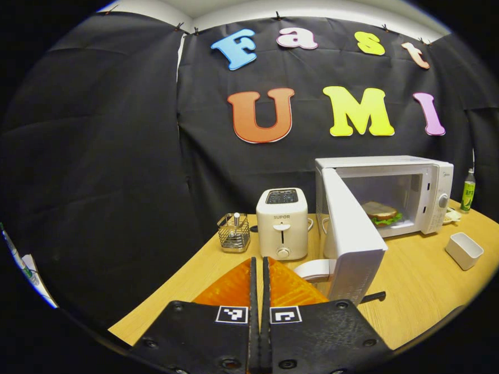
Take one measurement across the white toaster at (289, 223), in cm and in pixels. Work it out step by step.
Physical size ≈ 11.1 cm
Edges: (257, 226), (307, 222)
Apparent size = sqrt((307 - 257)^2 + (226 - 222)^2) = 50 px
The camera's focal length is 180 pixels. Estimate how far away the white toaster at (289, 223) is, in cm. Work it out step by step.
Distance = focal length * physical size / apparent size = 180 * 11.1 / 50 = 40.0 cm
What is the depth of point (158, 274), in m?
0.614
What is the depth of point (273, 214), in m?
0.375
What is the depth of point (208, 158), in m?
0.771
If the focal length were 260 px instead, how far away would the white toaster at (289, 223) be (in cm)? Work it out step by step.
Distance = focal length * physical size / apparent size = 260 * 11.1 / 50 = 57.7 cm
